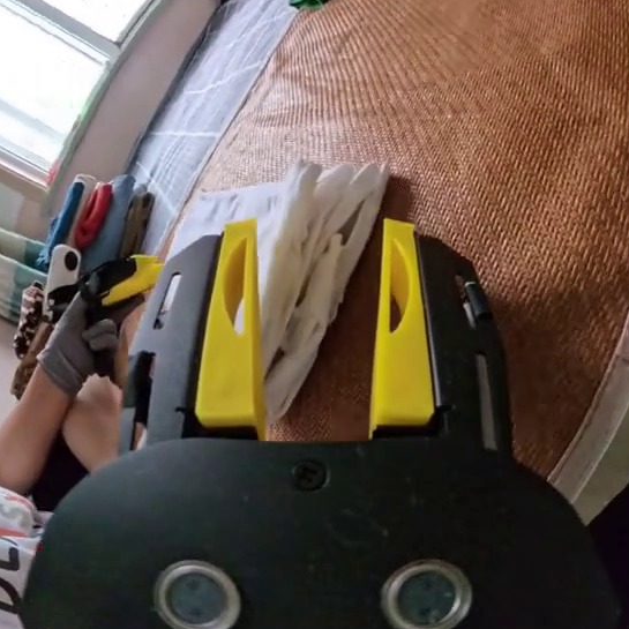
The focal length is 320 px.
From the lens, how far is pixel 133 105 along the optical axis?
1.93 metres

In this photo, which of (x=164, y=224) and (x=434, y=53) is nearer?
(x=434, y=53)

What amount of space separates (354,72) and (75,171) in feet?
8.45

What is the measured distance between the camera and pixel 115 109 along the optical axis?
1876mm

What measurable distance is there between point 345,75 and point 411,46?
12.4 cm

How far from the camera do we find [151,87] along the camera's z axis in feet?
6.31

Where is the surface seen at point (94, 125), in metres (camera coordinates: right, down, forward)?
(-1.738, -1.307, 1.851)

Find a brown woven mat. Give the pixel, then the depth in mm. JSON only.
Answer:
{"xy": [493, 104], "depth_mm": 203}

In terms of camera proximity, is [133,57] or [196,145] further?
[133,57]

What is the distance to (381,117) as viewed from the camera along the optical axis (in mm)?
303

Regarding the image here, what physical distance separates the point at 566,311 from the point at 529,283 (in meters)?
0.03

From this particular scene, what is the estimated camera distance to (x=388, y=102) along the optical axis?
11.81 inches

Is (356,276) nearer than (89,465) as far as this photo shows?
Yes

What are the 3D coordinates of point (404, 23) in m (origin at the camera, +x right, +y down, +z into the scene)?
(0.126, -0.398, 0.315)

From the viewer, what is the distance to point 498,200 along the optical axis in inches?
7.62

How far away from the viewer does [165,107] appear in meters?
1.86

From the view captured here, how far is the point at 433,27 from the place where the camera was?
27.2 centimetres

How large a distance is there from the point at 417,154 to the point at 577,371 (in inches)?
8.54
